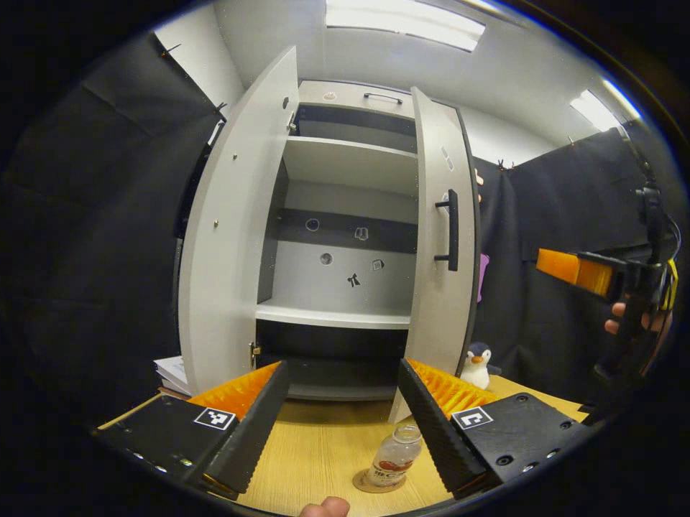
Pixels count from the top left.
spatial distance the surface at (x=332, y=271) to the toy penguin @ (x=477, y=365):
569 mm
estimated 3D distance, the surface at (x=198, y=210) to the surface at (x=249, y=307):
242 mm
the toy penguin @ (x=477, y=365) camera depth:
544 mm
